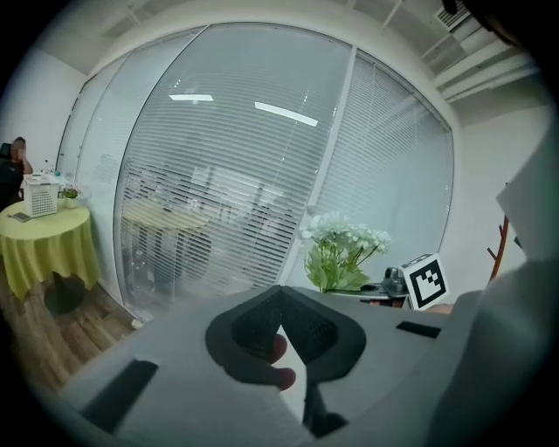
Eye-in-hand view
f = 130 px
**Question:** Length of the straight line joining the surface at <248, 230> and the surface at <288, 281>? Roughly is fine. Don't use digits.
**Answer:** Thirty centimetres

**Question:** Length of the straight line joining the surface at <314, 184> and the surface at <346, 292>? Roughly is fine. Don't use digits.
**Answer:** Forty-two centimetres

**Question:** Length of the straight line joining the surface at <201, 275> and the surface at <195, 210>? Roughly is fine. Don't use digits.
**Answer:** Thirty-one centimetres

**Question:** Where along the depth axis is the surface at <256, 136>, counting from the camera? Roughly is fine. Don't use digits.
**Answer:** Forty-nine centimetres

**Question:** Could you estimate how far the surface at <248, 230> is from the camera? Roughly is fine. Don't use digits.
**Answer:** Fifty-four centimetres

